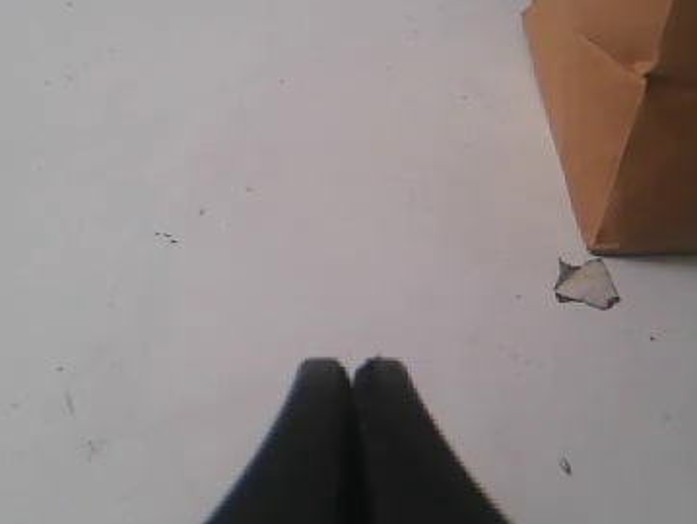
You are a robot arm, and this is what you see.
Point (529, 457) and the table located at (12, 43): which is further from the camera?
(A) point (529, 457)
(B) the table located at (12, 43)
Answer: (B)
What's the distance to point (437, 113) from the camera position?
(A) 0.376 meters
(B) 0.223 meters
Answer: (A)
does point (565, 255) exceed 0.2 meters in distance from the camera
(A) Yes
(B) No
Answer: (A)
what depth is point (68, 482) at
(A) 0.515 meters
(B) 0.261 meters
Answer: (B)
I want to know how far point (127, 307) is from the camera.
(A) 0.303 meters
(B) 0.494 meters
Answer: (A)
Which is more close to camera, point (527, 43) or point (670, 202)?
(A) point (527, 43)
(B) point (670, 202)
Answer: (B)
